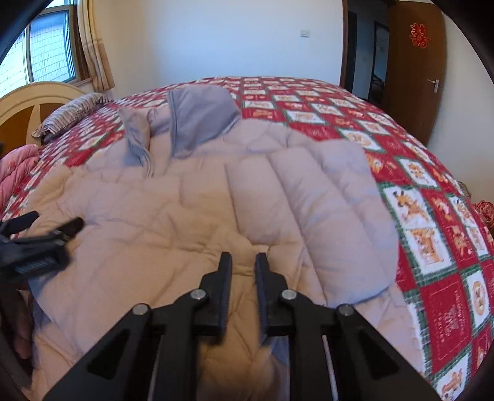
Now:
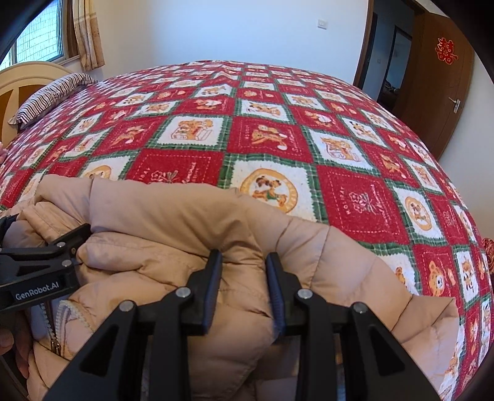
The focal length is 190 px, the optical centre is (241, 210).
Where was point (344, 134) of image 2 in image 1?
[308, 112]
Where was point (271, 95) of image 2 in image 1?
[262, 97]
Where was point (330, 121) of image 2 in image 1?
[301, 106]
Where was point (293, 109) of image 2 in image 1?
[276, 103]
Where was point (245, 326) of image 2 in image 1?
[254, 151]
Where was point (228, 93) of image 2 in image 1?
[234, 98]
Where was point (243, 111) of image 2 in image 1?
[245, 106]
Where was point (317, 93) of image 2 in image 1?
[296, 92]
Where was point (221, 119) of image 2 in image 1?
hidden
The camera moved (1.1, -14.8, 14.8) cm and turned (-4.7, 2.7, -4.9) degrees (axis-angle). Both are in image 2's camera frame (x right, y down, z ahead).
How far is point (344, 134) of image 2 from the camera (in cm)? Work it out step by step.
Match in image 1: (308, 112)
Lens distortion: too large to triangulate
Estimated depth ≈ 25.3 cm
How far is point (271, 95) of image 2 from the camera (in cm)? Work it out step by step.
Match in image 1: (262, 97)
Lens distortion: too large to triangulate
Estimated depth ≈ 34.5 cm
